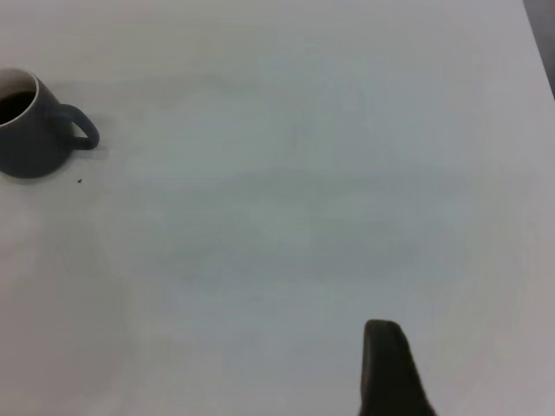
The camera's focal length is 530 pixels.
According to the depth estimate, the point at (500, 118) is 60.2 cm from the camera.
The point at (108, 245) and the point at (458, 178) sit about 37.1 cm from each other.
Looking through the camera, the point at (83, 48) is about 68.3 cm away.
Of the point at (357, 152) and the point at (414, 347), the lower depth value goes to the point at (414, 347).
